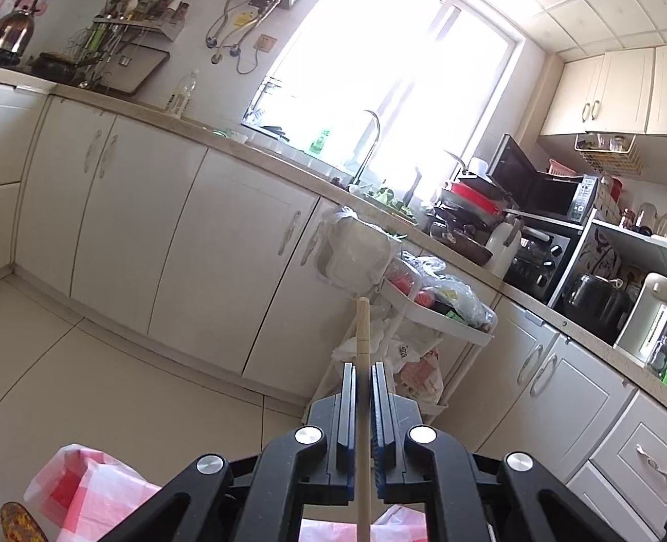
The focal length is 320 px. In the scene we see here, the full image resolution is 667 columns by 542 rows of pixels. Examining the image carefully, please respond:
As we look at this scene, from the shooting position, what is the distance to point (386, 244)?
84.5 cm

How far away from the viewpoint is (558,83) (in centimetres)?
136.4

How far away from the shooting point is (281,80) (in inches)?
55.64

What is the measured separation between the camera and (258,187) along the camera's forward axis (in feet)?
2.930

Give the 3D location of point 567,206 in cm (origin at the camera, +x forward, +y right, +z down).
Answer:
(117.6, 109.5, -32.7)

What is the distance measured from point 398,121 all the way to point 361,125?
0.691 feet

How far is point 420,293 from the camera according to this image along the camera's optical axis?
768 millimetres

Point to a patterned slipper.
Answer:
[26, 540]

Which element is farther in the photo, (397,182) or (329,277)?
(397,182)

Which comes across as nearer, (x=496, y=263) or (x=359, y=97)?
(x=496, y=263)

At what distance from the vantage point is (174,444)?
714 mm

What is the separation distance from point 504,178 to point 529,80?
866mm

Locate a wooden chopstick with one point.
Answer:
(363, 463)

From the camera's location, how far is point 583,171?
1.312 meters

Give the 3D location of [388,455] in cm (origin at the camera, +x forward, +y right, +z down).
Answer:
(7.1, 1.4, 4.8)

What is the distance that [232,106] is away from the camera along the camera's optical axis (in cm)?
133.1

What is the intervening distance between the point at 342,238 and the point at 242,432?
0.688 meters

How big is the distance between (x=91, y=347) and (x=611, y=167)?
7.614 ft
